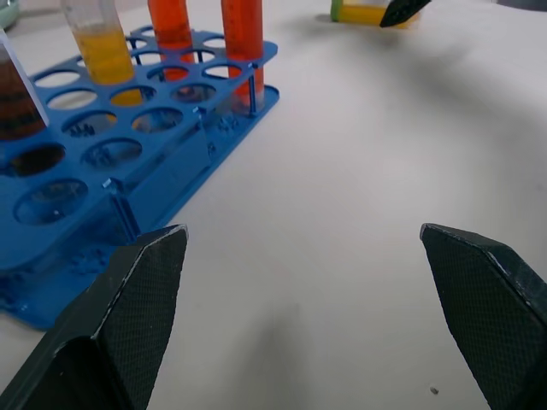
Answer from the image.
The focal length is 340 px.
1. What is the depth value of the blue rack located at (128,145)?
The blue rack located at (128,145) sits about 18.9 cm away.
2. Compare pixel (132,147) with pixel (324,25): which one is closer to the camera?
Should be pixel (132,147).
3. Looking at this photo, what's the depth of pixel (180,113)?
I'd say 20.5 cm.
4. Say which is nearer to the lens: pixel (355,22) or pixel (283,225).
The nearer one is pixel (283,225).
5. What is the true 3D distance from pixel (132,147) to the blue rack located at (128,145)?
About 0.3 cm, straight-line.
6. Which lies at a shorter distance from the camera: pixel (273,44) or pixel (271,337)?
Should be pixel (271,337).
